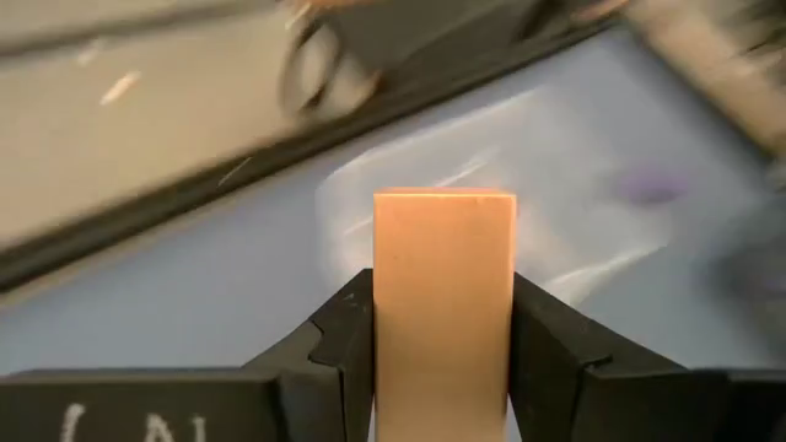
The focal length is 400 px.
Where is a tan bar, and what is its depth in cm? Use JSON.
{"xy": [443, 227], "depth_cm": 8.2}
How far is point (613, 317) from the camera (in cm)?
32.3
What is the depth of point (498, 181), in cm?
34.6
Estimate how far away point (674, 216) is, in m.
0.404
